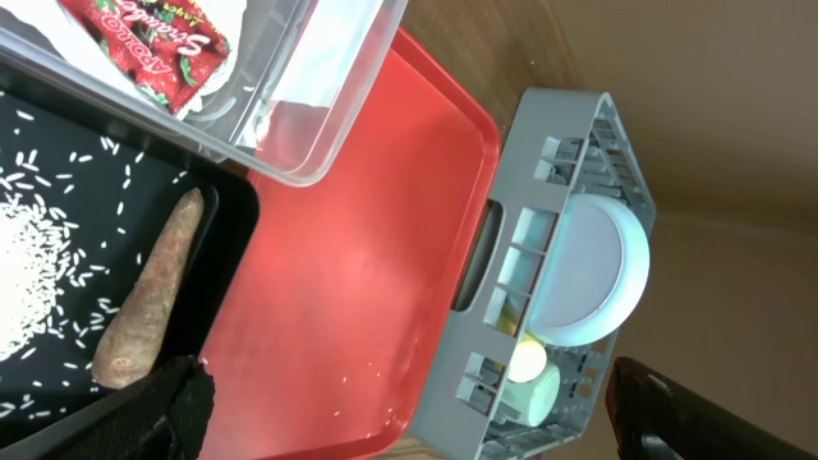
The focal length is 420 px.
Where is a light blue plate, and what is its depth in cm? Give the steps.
Location: (594, 270)
Opposite edges: (569, 346), (621, 202)
Size in pixels = sqrt((621 - 569)^2 + (346 - 202)^2) = 153 px
Real size ≈ 16.2 cm
Distance = focal length * real size / size in pixels = 420 * 16.2 / 153 = 44.5 cm
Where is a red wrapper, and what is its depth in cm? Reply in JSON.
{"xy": [155, 45], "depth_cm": 21.5}
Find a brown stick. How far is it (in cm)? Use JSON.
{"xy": [147, 300], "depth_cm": 24.5}
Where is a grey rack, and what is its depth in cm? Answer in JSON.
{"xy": [563, 153], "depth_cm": 49.9}
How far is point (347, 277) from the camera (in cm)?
38.7
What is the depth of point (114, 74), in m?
0.207
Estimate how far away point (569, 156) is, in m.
0.492
